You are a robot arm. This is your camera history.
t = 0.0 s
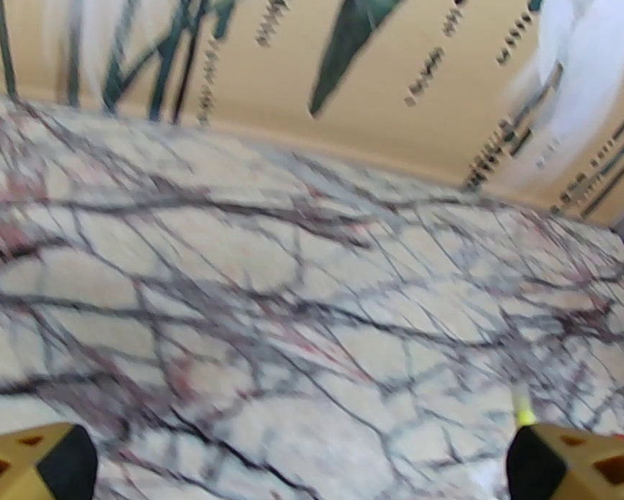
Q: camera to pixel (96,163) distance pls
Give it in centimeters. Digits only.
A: 42.3
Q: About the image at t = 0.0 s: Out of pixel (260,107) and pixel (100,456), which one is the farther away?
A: pixel (260,107)
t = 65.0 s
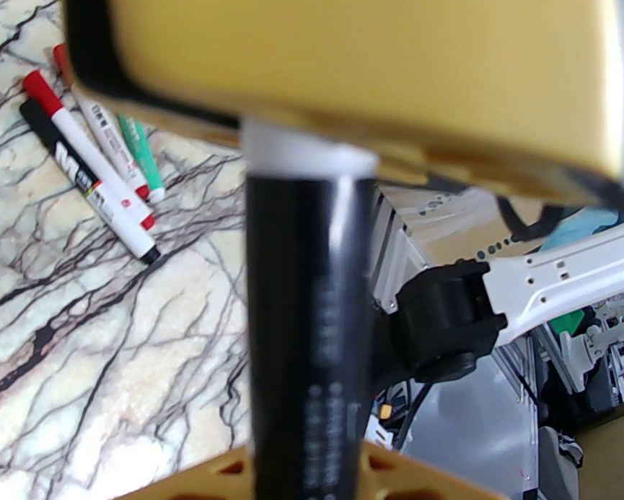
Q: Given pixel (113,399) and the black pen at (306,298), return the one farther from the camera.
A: pixel (113,399)
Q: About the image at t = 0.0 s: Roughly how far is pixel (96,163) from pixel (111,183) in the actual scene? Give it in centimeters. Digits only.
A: 3.0
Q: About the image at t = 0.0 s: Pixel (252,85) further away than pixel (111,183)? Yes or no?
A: yes
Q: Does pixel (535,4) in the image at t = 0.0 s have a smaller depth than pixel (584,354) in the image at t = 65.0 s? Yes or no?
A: yes
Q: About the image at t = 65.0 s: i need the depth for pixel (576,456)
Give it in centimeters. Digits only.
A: 249.4
